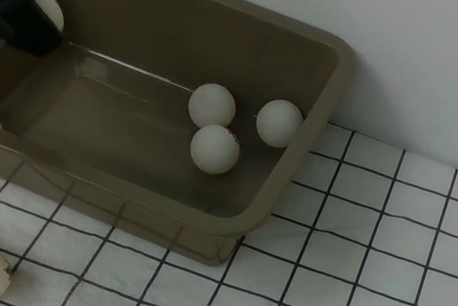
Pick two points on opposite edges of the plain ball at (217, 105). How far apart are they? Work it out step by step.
Physical span ≈ 4.0 cm
Edges: (189, 105), (235, 105)
Apparent span = 235 - 189 = 46 px
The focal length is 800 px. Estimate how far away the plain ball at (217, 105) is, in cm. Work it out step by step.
Distance = focal length * physical span / apparent span = 800 * 4.0 / 46 = 69.6 cm
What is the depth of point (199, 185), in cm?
67.0
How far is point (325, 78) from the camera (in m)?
0.664
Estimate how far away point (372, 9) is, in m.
0.631
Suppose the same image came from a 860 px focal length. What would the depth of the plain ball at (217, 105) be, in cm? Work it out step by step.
Distance = focal length * physical span / apparent span = 860 * 4.0 / 46 = 74.8 cm
